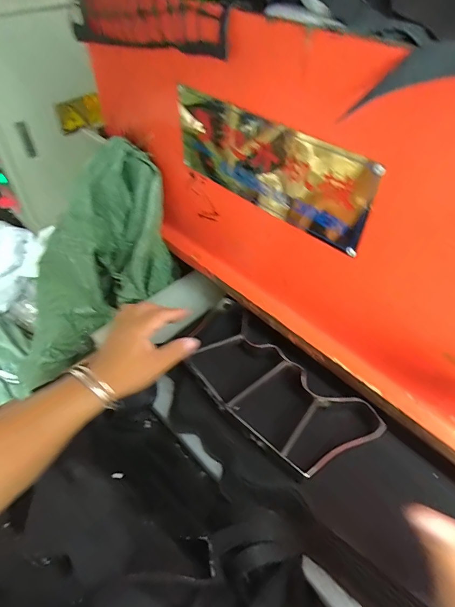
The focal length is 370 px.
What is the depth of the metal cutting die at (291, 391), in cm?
49.9
